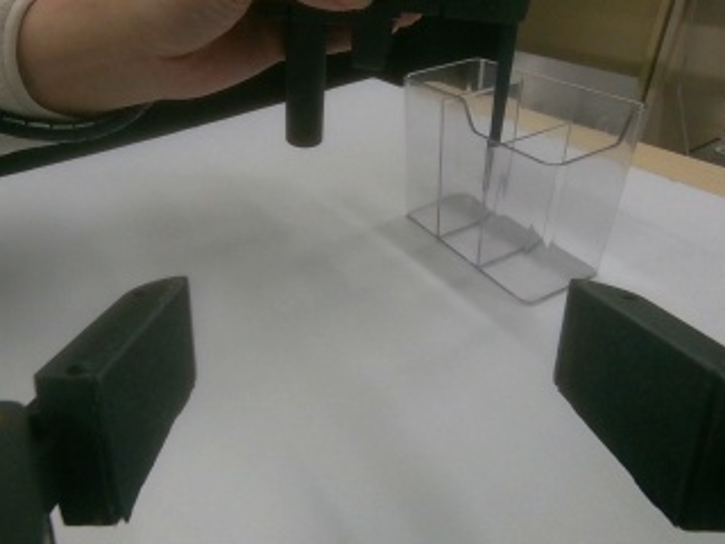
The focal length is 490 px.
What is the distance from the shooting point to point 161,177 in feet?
1.436

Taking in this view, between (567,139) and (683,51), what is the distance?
1.500m

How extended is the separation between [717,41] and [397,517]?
167.5cm

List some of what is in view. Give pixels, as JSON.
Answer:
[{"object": "clear holder", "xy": [529, 171]}]

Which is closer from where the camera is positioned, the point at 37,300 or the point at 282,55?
the point at 282,55

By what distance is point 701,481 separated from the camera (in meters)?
0.070

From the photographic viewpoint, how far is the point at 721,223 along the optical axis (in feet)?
1.124

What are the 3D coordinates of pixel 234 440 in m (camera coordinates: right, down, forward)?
(-0.058, 0.076, 0.218)

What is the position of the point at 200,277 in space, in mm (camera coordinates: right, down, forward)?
(-107, 4, 317)

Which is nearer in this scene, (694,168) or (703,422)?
(703,422)

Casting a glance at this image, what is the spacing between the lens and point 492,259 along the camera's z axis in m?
0.292

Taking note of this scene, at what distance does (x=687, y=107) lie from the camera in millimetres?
1553

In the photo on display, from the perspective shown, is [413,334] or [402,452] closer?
[402,452]

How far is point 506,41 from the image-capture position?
266mm

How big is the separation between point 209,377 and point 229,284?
77mm

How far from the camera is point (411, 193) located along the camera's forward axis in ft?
1.142

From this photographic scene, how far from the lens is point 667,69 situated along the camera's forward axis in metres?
1.488

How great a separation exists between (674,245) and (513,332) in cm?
14.0
